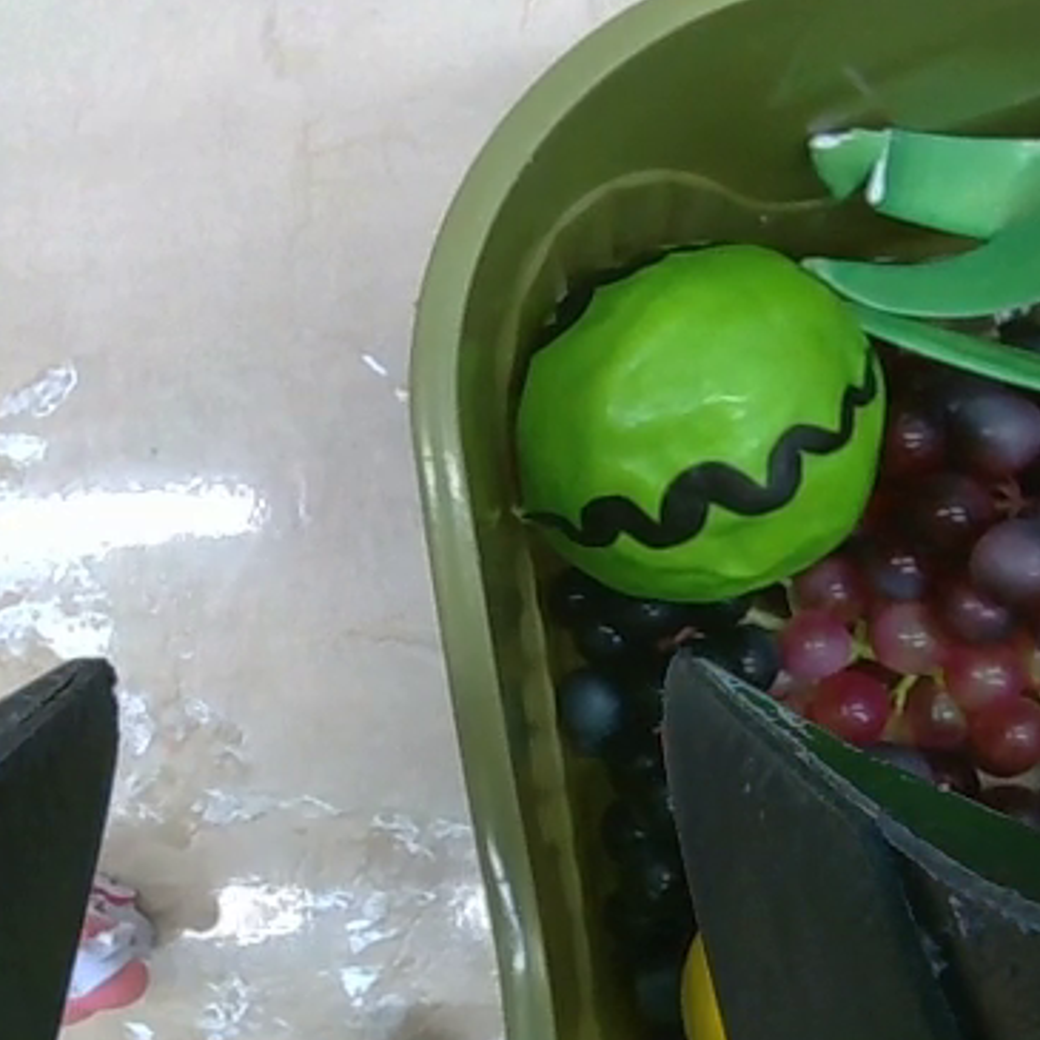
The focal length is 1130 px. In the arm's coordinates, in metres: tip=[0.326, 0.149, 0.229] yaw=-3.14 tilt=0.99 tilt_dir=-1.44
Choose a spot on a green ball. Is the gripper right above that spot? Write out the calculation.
Green ball: pixel (705, 414)
Going straight down, the gripper lands at: (436, 676)
Gap right in the image ≈ 0.049 m
Gap up in the image ≈ 0.052 m
Image right, in the arm's axes = (cos(yaw), sin(yaw)) = (cos(-3.14), sin(-3.14)) = (-1.000, -0.002)
Image up, in the arm's axes = (-sin(yaw), cos(yaw)) = (0.002, -1.000)
Move = gap right × image right + gap up × image up = 0.049 × (-1.000, -0.002) + 0.052 × (0.002, -1.000) = (-0.049, -0.052) m
Target = tip + move = (0.326, 0.149) + (-0.049, -0.052) = (0.277, 0.097) m
Length of the move = √((-0.049)² + (-0.052)²) = 0.071 m
Lined up (within 0.02 m)? 0.071 ≥ 0.02, so no
